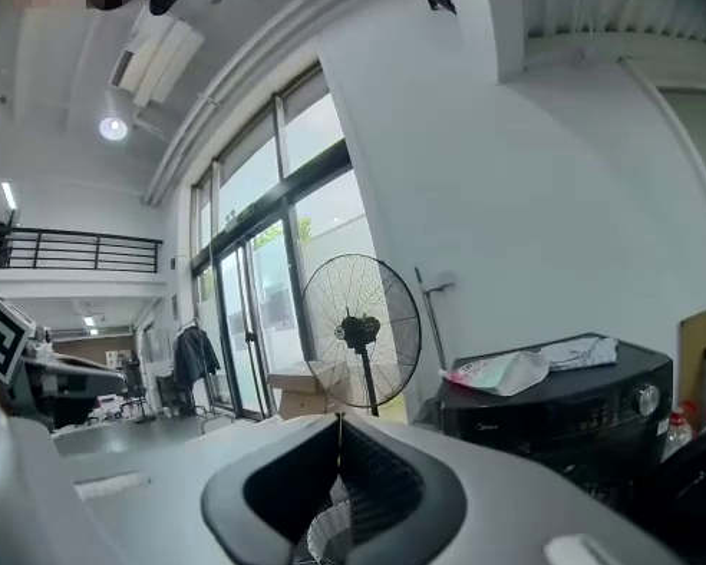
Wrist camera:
(1) Looking at this photo, what's the depth of the spot at column 223, row 314?
Solution: About 9.0 ft.
(2) The spot at column 226, row 248: more than 20 ft from the lens or not? Yes or no?
Solution: No.
(3) What depth does the camera see the spot at column 388, row 142 at?
Solution: Estimated at 4.6 ft.
